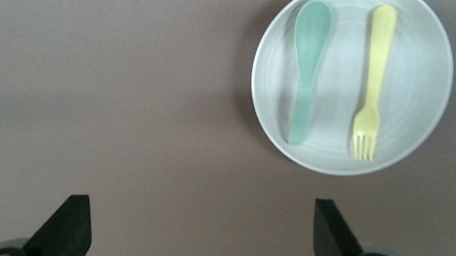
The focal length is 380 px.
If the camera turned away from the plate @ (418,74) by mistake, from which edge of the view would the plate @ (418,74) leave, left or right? right
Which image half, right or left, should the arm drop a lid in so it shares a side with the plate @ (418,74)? right
